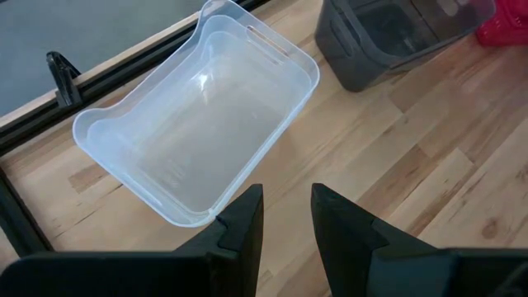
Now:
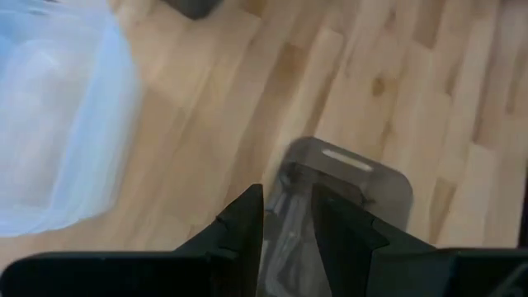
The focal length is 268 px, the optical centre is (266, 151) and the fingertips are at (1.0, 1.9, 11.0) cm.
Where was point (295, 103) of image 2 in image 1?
[402, 206]
